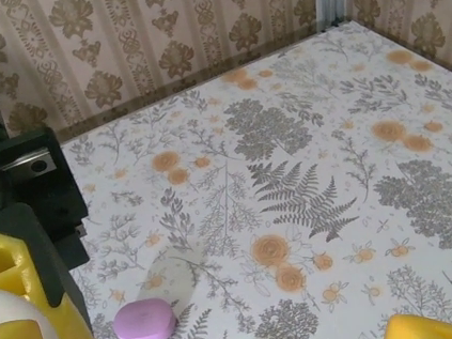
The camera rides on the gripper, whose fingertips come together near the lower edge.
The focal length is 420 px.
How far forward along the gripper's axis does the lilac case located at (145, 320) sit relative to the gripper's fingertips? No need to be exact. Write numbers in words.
twenty-four centimetres
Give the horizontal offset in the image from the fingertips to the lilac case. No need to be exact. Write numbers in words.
six centimetres to the left
